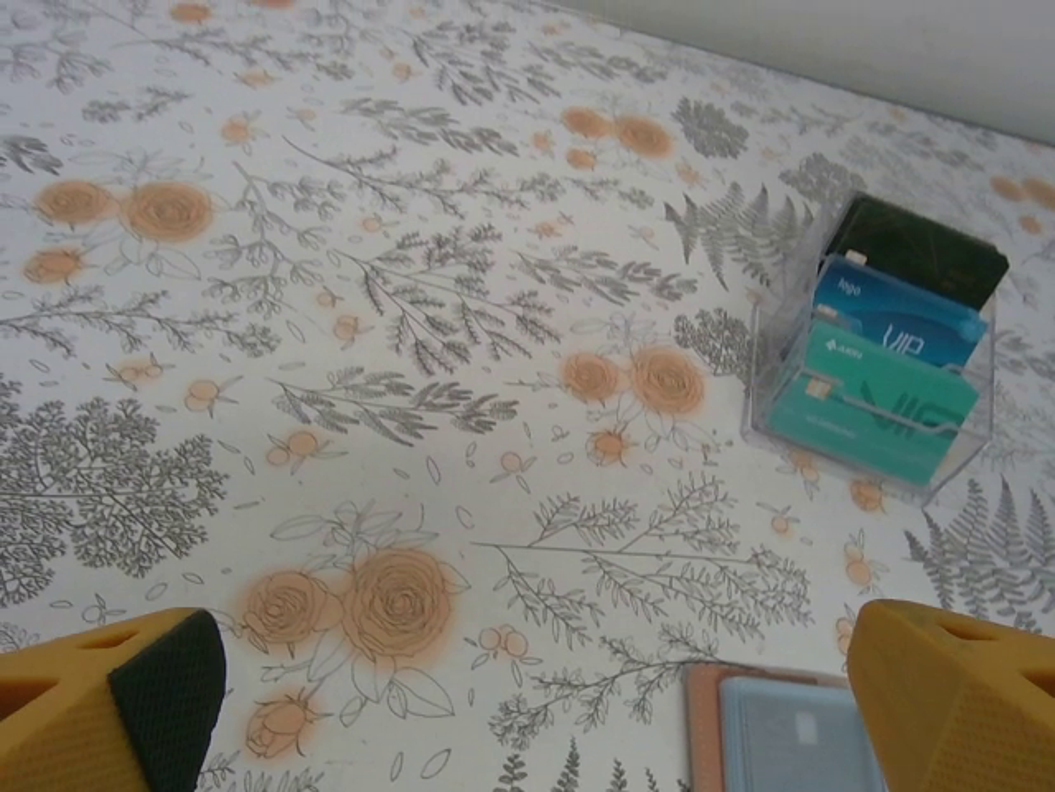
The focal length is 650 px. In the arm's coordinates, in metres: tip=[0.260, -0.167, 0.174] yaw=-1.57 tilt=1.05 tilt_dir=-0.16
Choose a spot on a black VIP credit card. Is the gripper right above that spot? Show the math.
Black VIP credit card: at (907, 246)
Where the gripper would land: (413, 747)
Offset right in the image ≈ 0.221 m
Offset up in the image ≈ 0.221 m
Image right, in the arm's axes = (cos(yaw), sin(yaw)) = (cos(-1.57), sin(-1.57)) = (0.001, -1.000)
Image up, in the arm's axes = (-sin(yaw), cos(yaw)) = (1.000, 0.001)
Move = offset right · image right + offset up · image up = 0.221 · (0.001, -1.000) + 0.221 · (1.000, 0.001) = (0.221, -0.221) m
New position = tip + move = (0.260, -0.167) + (0.221, -0.221) = (0.481, -0.388) m
Distance to move = √(0.221² + (-0.221)²) = 0.313 m
Lined up (within 0.02 m)? 0.313 ≥ 0.02, so no
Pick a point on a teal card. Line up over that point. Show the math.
Teal card: at (877, 408)
Where the gripper would land: (413, 747)
Offset right in the image ≈ 0.207 m
Offset up in the image ≈ 0.146 m
Image right, in the arm's axes = (cos(yaw), sin(yaw)) = (cos(-1.57), sin(-1.57)) = (0.001, -1.000)
Image up, in the arm's axes = (-sin(yaw), cos(yaw)) = (1.000, 0.001)
Move = offset right · image right + offset up · image up = 0.207 · (0.001, -1.000) + 0.146 · (1.000, 0.001) = (0.146, -0.207) m
New position = tip + move = (0.260, -0.167) + (0.146, -0.207) = (0.406, -0.374) m
Distance to move = √(0.146² + (-0.207)²) = 0.253 m
Lined up before moving (within 0.02 m)? 0.253 ≥ 0.02, so no
